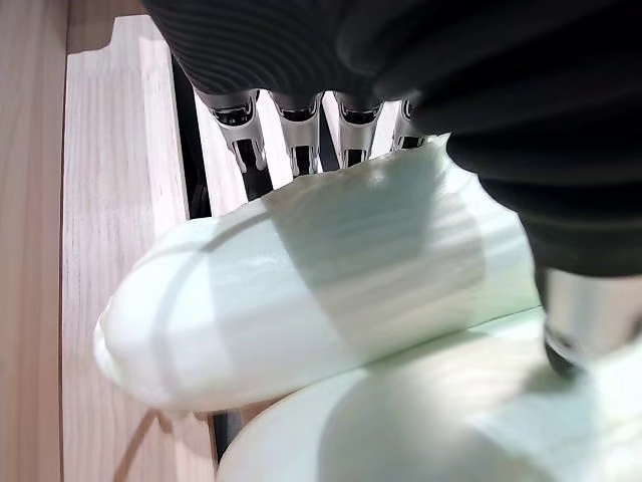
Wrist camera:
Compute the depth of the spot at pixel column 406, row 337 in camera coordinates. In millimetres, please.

about 112 millimetres

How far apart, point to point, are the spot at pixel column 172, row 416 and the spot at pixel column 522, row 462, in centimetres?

about 13.2 centimetres

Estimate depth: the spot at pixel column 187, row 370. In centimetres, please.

about 10.7 centimetres

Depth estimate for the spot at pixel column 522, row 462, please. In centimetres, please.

about 9.1 centimetres

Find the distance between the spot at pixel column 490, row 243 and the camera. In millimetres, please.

about 110 millimetres

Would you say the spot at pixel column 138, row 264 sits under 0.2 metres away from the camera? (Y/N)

Y

